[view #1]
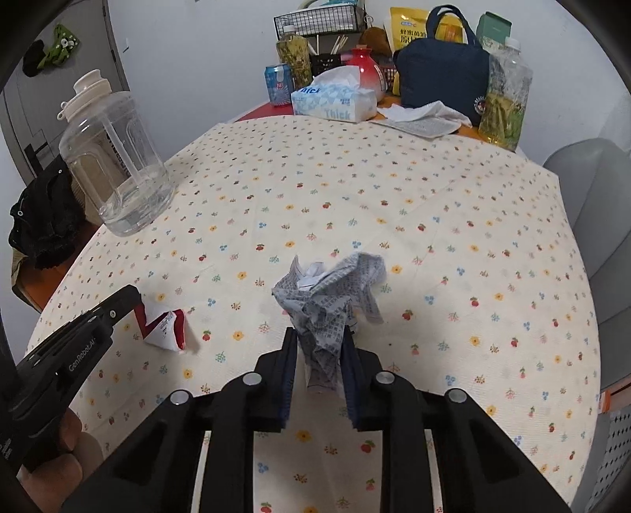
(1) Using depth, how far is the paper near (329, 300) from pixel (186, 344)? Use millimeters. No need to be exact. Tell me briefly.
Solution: It's about 115 mm.
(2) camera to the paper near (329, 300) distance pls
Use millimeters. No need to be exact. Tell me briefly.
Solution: I'd say 118 mm.
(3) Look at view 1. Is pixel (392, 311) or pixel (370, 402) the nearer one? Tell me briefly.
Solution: Pixel (370, 402) is in front.
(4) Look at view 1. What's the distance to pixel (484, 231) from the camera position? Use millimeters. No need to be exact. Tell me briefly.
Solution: 188 mm or so.
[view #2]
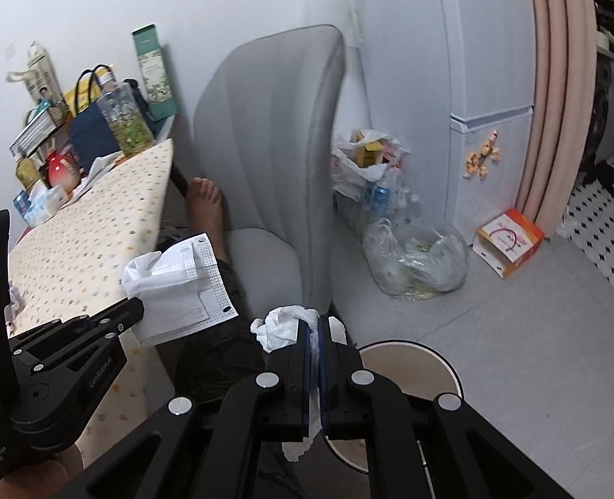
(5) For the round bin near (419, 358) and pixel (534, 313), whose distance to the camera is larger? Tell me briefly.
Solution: The farther one is pixel (534, 313).
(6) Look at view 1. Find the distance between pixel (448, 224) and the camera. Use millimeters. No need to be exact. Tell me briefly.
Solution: The depth is 196 mm.
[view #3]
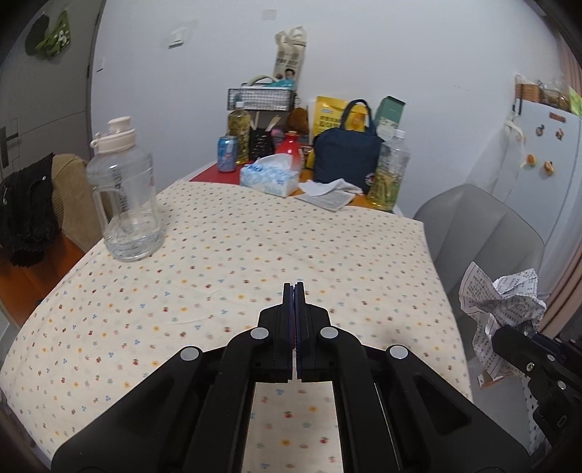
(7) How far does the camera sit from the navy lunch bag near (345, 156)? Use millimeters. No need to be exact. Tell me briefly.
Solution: About 625 mm from the camera.
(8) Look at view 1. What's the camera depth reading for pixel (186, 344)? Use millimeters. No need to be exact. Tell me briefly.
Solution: 155 mm from the camera.
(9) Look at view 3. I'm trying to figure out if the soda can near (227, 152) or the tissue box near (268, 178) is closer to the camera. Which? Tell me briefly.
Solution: The tissue box, I think.
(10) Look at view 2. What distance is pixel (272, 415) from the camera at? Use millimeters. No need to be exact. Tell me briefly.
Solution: About 67 mm from the camera.
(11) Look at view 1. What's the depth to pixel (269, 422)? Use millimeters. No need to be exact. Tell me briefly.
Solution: Around 61 mm.
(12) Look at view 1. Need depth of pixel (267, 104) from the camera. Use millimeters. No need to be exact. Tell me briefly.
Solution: Pixel (267, 104) sits about 537 mm away.
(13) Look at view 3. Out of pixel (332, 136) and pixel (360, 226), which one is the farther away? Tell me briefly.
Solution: Pixel (332, 136) is further.
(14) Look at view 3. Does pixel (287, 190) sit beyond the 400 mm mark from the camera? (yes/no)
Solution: Yes.
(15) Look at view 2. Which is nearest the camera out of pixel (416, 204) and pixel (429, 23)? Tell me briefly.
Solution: Pixel (429, 23) is nearer.
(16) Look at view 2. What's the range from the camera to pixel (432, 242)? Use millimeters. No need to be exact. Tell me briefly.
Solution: I'd say 836 mm.
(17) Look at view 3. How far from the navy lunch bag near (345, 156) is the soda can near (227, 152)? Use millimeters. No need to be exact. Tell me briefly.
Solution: About 364 mm.
